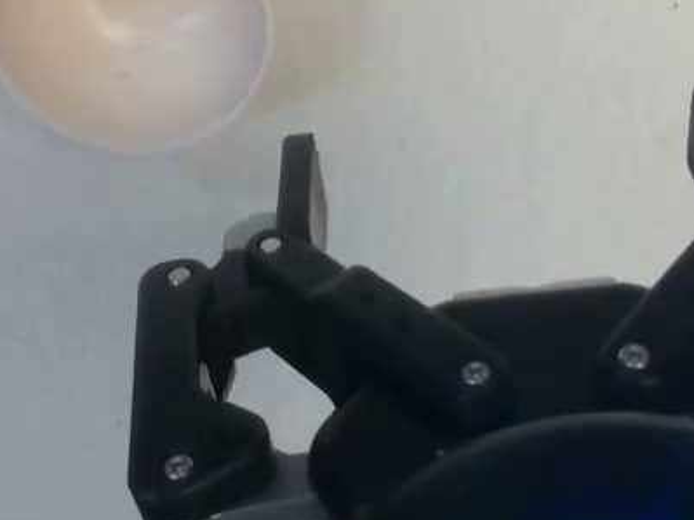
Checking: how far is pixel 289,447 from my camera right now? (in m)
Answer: About 0.667 metres
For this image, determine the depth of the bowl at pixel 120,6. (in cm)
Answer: About 48.7 centimetres
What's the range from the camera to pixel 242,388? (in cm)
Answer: About 63.7 centimetres
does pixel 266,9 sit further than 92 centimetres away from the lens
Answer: No
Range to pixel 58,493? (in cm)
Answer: About 69.6 centimetres
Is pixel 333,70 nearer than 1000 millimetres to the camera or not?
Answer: Yes
